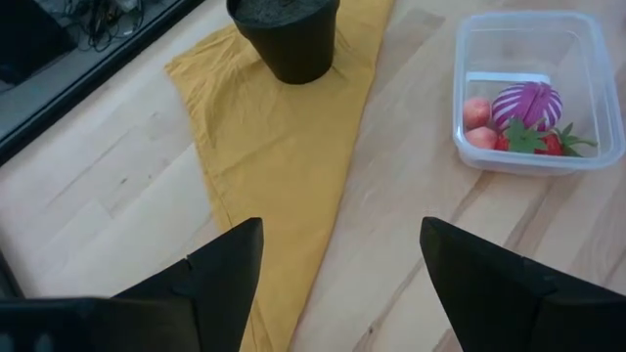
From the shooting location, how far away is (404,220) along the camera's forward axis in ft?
0.951

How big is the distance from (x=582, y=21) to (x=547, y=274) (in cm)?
35.2

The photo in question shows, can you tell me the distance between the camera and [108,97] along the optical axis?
444mm

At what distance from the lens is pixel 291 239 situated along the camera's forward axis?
0.961 feet

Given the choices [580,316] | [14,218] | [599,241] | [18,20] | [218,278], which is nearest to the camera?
[580,316]

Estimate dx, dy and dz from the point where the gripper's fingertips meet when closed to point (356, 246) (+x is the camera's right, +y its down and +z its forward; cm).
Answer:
(2.7, 4.2, 17.8)

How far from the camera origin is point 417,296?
0.260 metres

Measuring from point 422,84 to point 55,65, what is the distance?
2.470m

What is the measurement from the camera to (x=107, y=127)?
0.416 m

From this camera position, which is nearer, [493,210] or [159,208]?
[493,210]

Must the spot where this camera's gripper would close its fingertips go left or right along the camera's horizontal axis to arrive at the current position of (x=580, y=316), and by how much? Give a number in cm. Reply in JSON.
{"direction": "right", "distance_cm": 3.2}

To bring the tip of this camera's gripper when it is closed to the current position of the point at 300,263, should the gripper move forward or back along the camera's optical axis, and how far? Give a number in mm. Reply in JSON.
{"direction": "forward", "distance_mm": 170}

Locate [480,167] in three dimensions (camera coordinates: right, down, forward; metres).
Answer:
(0.153, -0.010, 0.293)

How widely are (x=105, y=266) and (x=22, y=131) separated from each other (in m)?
0.253

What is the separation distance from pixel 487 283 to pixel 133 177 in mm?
392

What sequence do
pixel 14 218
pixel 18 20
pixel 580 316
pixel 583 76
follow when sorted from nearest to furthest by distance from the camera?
pixel 580 316, pixel 583 76, pixel 14 218, pixel 18 20

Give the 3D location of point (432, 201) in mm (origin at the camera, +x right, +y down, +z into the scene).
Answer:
(108, 21, 293)

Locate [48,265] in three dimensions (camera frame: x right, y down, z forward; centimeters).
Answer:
(-28.4, 9.2, 33.3)

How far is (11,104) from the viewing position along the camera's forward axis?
1.874 meters

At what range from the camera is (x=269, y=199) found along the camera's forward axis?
1.048ft

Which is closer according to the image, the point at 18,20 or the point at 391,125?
the point at 391,125

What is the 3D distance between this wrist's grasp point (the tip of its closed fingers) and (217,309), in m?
0.052

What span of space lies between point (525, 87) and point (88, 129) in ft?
1.680

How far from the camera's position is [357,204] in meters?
0.305

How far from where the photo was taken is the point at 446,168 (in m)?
0.305

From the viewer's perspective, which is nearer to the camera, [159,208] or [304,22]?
[304,22]

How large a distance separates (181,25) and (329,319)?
0.473 metres
